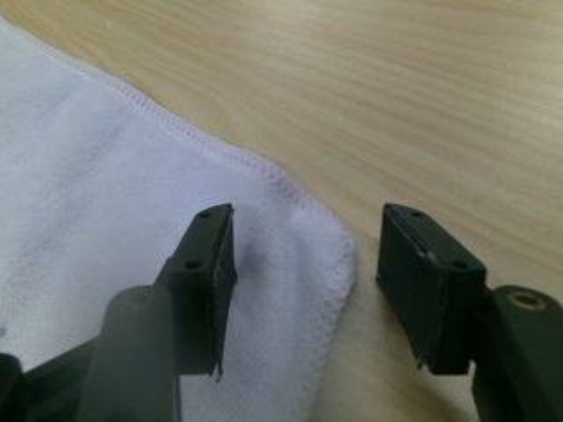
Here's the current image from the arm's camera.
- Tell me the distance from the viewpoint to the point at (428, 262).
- 2.9 inches
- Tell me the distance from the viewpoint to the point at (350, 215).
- 4.8 inches
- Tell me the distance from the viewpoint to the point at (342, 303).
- 4.3 inches
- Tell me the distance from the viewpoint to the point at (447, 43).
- 6.1 inches
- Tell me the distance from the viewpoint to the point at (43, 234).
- 5.0 inches
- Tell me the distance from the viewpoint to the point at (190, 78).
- 6.2 inches
